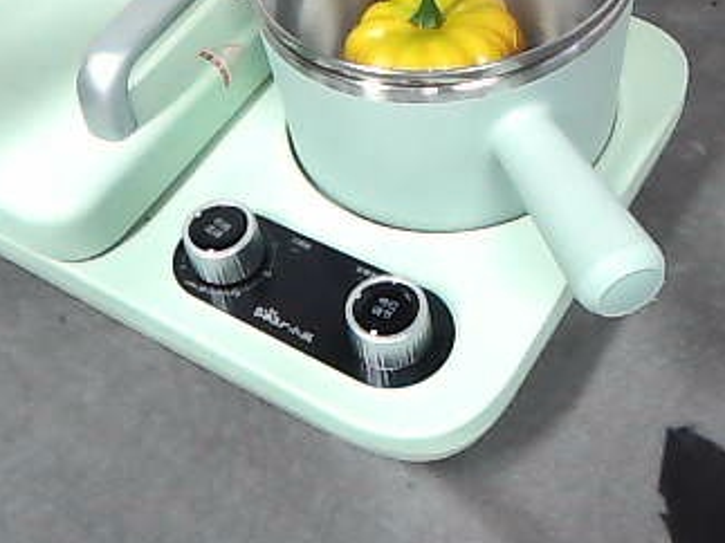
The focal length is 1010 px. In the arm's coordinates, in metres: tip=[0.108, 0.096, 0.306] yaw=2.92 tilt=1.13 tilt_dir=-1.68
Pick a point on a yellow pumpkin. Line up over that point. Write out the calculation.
Yellow pumpkin: pixel (432, 28)
Where the gripper would land: below the image
Offset right in the image ≈ 0.026 m
Offset up in the image ≈ 0.300 m
Image right, in the arm's axes = (cos(yaw), sin(yaw)) = (cos(2.92), sin(2.92)) = (-0.976, 0.220)
Image up, in the arm's axes = (-sin(yaw), cos(yaw)) = (-0.220, -0.976)
Move = offset right * image right + offset up * image up = 0.026 * (-0.976, 0.220) + 0.300 * (-0.220, -0.976) = (-0.091, -0.287) m
Target = tip + move = (0.108, 0.096) + (-0.091, -0.287) = (0.017, -0.191) m
Distance to move = sqrt((-0.091)^2 + (-0.287)^2) = 0.301 m
Lined up before the move (within 0.02 m)? 0.301 >= 0.02, so no
